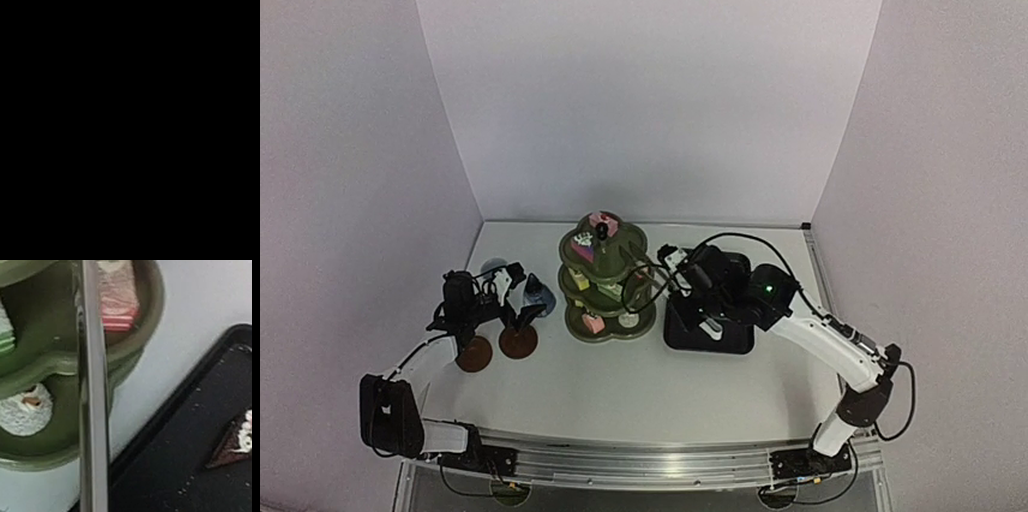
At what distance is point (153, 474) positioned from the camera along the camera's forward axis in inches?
16.99

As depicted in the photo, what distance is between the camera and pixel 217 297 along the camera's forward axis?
0.542m

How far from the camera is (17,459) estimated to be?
393 millimetres

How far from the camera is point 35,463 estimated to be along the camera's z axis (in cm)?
39.5

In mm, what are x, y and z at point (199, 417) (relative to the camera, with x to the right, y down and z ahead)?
(78, 32, 469)

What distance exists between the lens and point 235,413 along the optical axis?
18.94 inches

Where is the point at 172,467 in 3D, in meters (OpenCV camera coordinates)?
(0.047, 0.080, 0.439)

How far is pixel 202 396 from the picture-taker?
47.9 centimetres

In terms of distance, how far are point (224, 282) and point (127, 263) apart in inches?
10.78

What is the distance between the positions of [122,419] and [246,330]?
18.4 centimetres

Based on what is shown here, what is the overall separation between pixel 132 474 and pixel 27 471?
0.101 meters

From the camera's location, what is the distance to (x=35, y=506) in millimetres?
393

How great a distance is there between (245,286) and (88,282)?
49.6 cm

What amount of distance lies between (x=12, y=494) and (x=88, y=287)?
32.7 centimetres

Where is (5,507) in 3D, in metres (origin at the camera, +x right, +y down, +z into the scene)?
(-0.109, 0.111, 0.386)

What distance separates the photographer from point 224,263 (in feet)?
1.864

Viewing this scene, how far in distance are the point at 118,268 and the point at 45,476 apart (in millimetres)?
206

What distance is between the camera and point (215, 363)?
1.631 ft
